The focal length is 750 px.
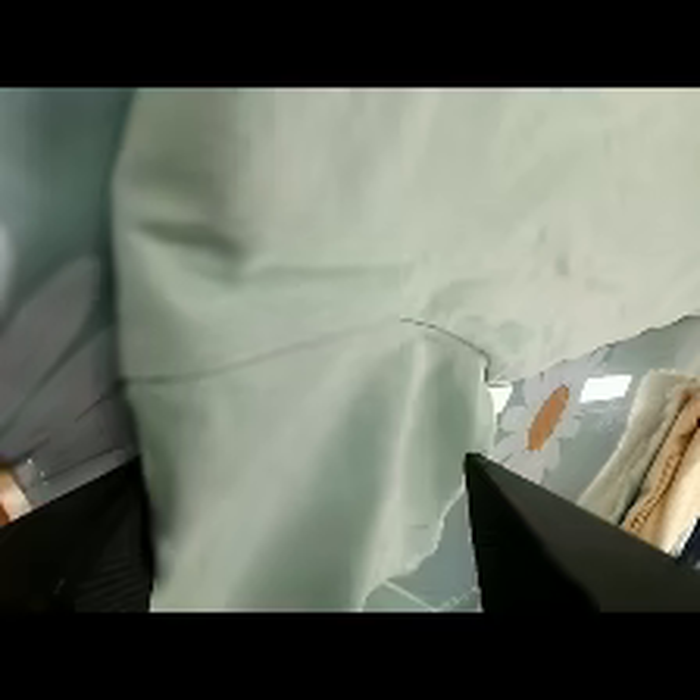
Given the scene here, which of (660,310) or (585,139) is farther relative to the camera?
(660,310)

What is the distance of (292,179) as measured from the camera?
18.5 cm

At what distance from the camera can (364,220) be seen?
212 mm

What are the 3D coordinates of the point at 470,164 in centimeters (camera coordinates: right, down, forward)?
(4.6, -6.3, 23.8)

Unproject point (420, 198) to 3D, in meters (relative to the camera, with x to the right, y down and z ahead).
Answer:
(0.028, -0.050, 0.227)

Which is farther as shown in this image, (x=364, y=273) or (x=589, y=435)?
(x=589, y=435)

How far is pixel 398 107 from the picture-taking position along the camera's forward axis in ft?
0.661

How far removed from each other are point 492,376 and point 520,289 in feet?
0.127

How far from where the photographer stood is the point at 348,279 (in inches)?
8.53

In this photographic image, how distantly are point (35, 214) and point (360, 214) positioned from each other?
96 millimetres

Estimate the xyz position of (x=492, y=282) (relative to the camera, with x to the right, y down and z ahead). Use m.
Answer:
(0.063, -0.030, 0.286)

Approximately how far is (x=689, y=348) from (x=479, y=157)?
0.399 meters

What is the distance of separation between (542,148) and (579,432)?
0.774 feet

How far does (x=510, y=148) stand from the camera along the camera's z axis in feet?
0.828

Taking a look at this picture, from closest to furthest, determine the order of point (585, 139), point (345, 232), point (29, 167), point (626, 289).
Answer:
point (29, 167)
point (345, 232)
point (585, 139)
point (626, 289)

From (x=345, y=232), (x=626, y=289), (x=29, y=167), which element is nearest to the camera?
(x=29, y=167)

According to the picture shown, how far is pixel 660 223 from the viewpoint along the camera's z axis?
15.53 inches

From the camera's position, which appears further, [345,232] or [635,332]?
[635,332]

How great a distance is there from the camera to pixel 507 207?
0.880 feet

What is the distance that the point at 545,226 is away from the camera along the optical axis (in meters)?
0.296

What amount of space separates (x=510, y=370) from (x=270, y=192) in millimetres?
183

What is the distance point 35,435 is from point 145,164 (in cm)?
6.2

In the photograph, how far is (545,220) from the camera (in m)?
0.294
